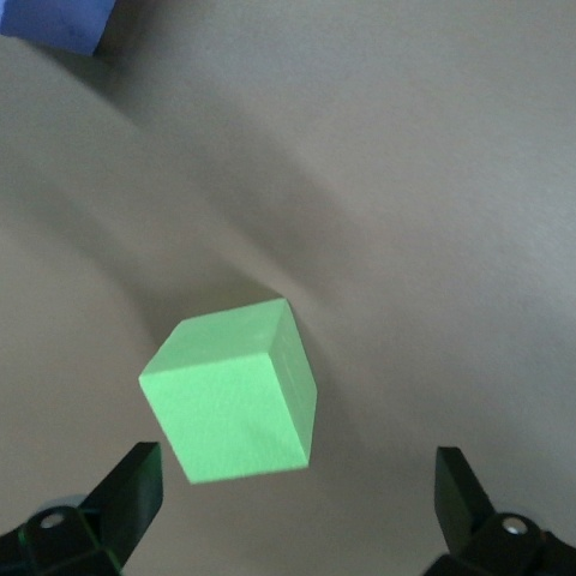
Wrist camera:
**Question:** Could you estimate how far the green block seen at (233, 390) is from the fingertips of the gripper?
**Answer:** 43 millimeters.

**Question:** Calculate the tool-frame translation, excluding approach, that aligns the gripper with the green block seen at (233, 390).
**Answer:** Left 28 millimeters, up 21 millimeters.

